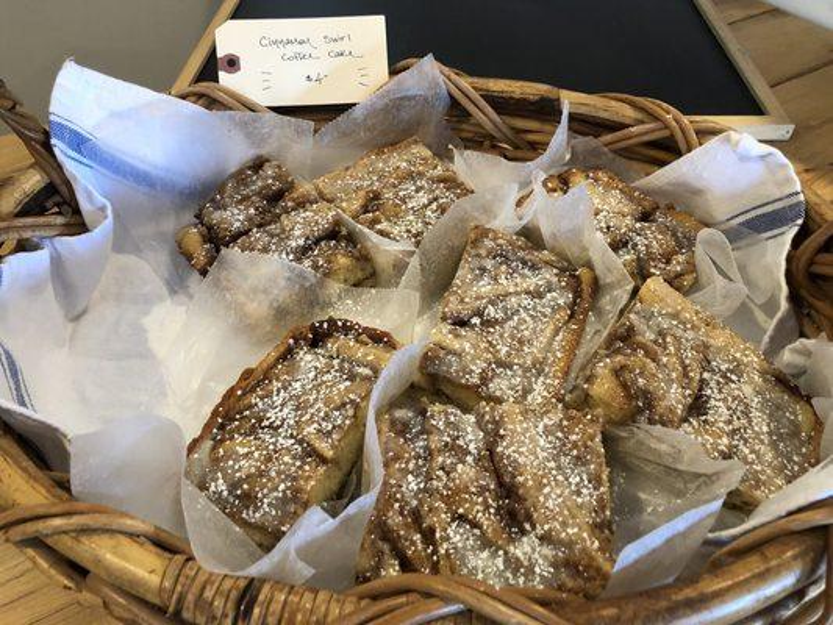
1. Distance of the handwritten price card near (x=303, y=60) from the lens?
about 88.0 cm
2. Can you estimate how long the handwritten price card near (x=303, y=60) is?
about 12.0 cm
